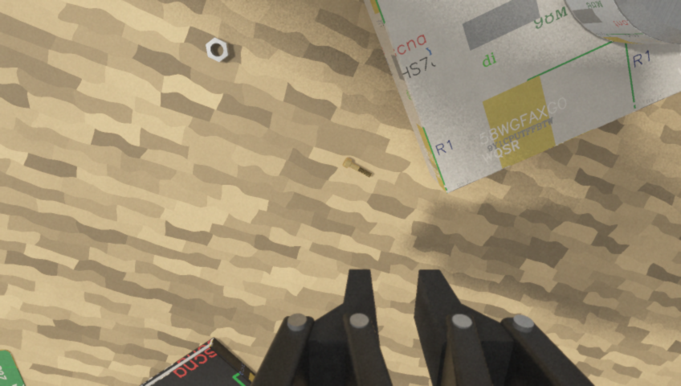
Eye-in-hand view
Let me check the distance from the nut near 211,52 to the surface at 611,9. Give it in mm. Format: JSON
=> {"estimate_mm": 169}
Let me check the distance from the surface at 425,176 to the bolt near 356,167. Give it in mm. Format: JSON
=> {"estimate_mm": 42}
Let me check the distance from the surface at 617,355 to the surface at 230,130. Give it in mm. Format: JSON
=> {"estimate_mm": 322}
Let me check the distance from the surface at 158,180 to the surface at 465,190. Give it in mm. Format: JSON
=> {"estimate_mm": 177}
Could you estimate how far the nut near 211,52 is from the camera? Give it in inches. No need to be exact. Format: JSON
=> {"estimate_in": 7}
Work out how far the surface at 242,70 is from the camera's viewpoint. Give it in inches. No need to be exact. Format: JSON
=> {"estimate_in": 8}
